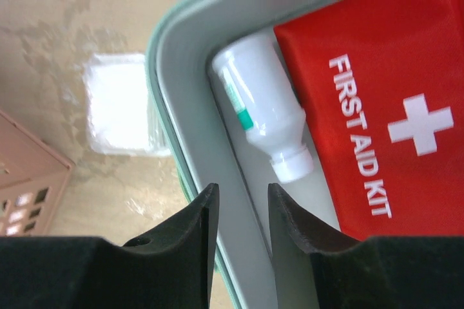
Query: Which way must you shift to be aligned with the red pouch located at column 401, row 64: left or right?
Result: right
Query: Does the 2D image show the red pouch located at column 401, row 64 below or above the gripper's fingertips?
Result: above
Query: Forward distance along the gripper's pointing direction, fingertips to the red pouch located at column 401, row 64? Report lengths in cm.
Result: 7.4 centimeters
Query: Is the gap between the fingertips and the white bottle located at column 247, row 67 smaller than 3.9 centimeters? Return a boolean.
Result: false
